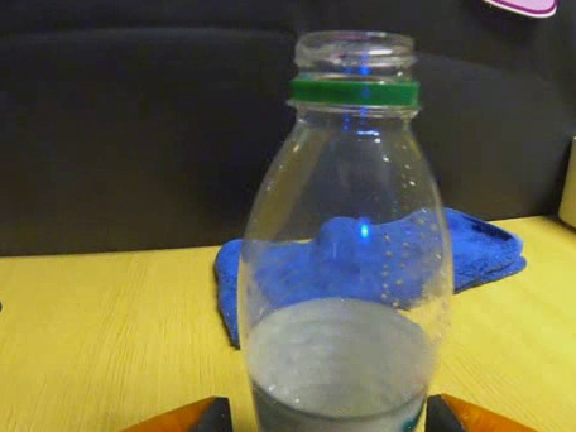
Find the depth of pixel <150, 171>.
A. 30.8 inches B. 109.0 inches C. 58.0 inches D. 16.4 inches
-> D
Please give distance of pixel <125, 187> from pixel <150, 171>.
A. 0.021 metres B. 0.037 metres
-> B
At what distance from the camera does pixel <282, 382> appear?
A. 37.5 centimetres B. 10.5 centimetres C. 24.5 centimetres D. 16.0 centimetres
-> B
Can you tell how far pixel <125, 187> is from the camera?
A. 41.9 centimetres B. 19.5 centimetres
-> A
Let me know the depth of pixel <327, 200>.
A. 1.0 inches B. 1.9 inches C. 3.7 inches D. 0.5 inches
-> C
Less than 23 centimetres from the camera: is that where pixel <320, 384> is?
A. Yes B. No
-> A
